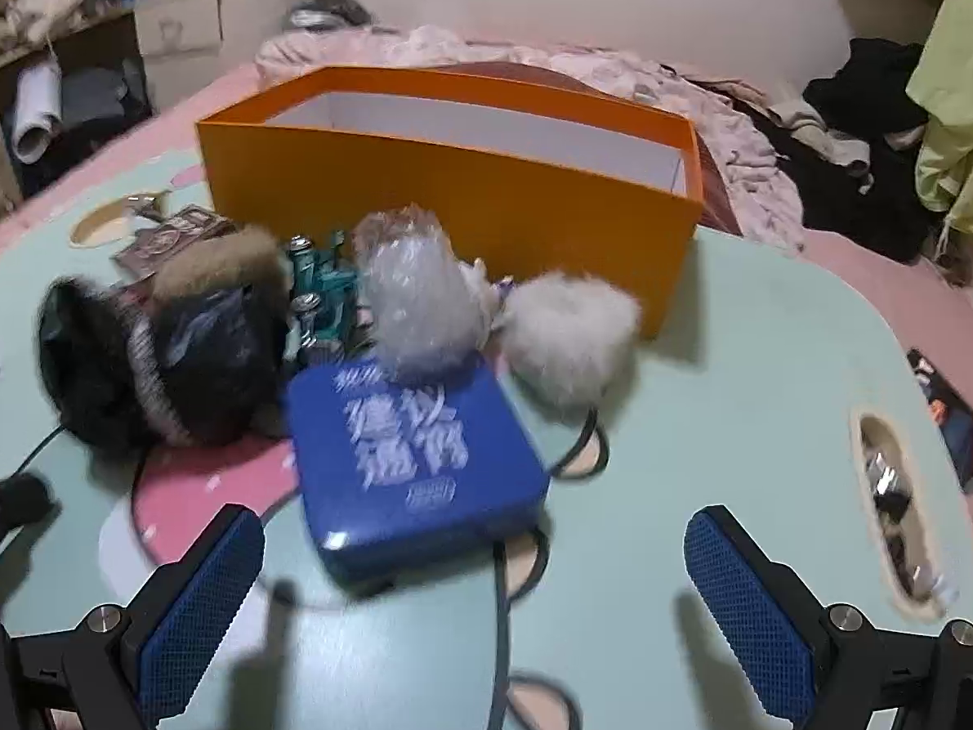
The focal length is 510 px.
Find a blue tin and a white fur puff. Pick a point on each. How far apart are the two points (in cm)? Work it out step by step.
Blue tin: pixel (415, 466), depth ≈ 13.3 cm
White fur puff: pixel (574, 335), depth ≈ 17.7 cm
Offset in the image plane ≈ 6.4 cm
Depth offset = 17.7 − 13.3 = 4.4 cm
Straight-line distance = √(offset in the image plane² + depth offset²) = √(6.4² + 4.4²) = 7.8 cm
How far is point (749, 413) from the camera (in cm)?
20.2
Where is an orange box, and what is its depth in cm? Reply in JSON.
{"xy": [460, 204], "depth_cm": 20.7}
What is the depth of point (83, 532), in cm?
12.2
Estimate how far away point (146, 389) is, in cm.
13.2
